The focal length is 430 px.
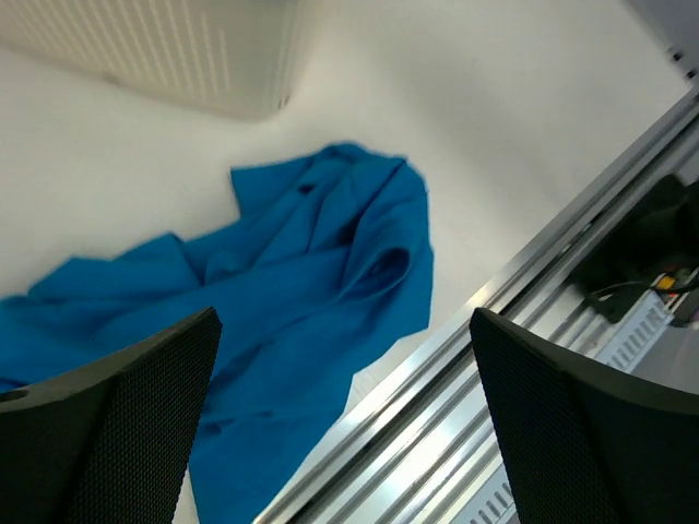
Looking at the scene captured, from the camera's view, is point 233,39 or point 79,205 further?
point 79,205

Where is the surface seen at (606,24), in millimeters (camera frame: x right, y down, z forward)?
(317, -300, 522)

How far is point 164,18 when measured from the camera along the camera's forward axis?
266 mm

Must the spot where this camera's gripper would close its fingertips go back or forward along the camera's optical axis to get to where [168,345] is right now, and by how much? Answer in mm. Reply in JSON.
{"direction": "back", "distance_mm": 40}

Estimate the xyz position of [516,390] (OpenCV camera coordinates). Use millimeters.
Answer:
(44, 33, 114)

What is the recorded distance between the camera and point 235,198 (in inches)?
14.96

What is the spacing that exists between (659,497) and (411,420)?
1.098 ft

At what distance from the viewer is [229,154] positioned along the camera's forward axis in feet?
1.266

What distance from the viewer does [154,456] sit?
101 millimetres

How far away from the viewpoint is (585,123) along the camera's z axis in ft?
1.597

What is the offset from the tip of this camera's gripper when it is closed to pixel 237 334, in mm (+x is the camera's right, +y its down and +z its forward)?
(-80, 30, 159)

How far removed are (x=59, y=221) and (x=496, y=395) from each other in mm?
364

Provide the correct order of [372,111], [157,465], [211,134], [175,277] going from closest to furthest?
[157,465]
[175,277]
[211,134]
[372,111]

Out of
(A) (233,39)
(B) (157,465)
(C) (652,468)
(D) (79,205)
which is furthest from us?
(D) (79,205)

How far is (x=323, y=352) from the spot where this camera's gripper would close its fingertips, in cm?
18.2

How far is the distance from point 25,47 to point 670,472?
1.544 ft

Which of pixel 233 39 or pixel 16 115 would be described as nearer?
pixel 233 39

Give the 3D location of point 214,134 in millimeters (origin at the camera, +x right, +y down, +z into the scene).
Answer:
(-124, -119, 386)

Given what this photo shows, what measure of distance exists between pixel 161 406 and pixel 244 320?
20.7 cm

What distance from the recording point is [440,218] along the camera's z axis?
423 millimetres

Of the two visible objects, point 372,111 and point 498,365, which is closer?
point 498,365

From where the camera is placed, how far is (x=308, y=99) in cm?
41.3

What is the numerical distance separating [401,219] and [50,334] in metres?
0.249

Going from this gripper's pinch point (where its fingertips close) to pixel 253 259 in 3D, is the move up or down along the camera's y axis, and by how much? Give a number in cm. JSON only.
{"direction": "up", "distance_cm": 2.4}

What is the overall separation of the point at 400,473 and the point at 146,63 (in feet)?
1.295

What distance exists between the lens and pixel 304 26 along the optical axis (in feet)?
0.948

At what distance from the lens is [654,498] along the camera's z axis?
6.5cm
